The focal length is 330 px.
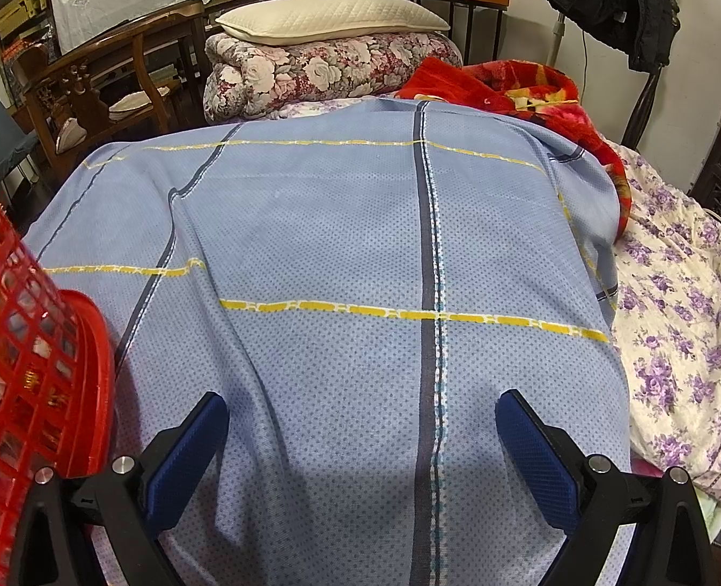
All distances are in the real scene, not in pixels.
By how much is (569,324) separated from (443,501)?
93 mm

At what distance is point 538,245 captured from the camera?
157 mm

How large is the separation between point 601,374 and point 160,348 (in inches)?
7.61

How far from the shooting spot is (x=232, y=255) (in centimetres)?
15.7

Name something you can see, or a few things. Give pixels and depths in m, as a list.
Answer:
- blue sheet (335, 237): 0.163 m

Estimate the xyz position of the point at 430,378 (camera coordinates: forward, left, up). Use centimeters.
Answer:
(11.5, -2.5, -3.1)

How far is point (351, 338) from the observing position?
12.7 cm

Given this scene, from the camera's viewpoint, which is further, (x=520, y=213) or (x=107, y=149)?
(x=107, y=149)

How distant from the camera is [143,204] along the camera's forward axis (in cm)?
19.8

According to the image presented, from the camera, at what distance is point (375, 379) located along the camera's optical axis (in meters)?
0.116

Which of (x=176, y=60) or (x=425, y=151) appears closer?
(x=425, y=151)

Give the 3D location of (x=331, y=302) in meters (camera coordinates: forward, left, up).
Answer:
(0.138, 0.012, -0.004)

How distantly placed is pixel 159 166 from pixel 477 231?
0.831ft

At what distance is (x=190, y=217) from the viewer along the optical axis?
0.179 meters

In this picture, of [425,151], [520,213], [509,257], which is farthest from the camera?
[425,151]

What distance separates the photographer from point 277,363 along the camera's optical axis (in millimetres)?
119

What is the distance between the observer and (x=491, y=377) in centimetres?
11.4

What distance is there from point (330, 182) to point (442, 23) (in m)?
1.119
